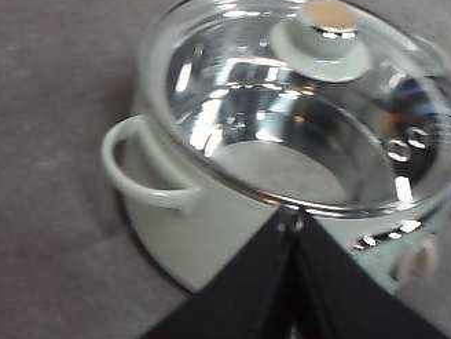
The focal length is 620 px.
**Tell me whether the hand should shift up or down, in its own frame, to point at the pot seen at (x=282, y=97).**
Down

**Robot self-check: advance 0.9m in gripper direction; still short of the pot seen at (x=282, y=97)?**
No

